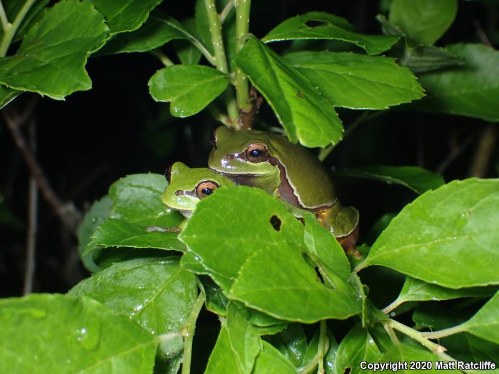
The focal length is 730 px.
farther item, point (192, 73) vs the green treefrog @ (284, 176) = The green treefrog @ (284, 176).
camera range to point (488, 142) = 26.4 cm.
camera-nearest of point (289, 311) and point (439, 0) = Point (289, 311).
